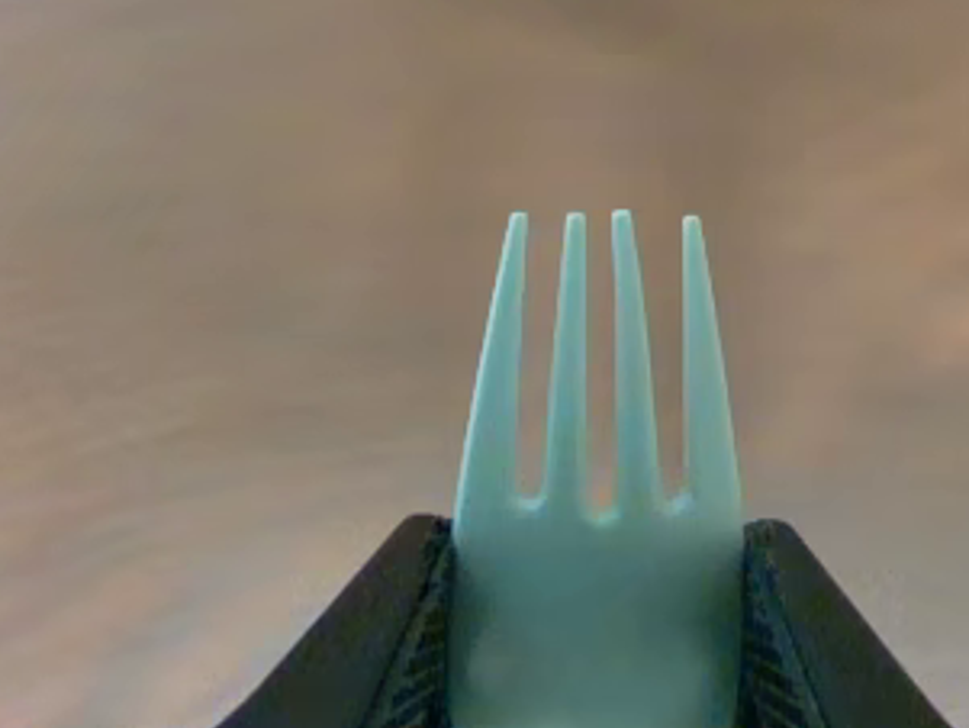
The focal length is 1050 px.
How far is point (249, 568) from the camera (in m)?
0.28
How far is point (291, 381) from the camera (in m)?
0.28
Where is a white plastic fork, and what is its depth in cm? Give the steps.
Position in the image: (593, 620)
Opposite edges: (457, 503), (740, 512)
Span in the image = √((740 − 457)² + (512 − 503)²) = 283 px
Physical span ≈ 2.6 cm
Depth = focal length × physical span / span in the image = 1050 × 2.6 / 283 = 9.6 cm
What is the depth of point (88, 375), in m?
0.29
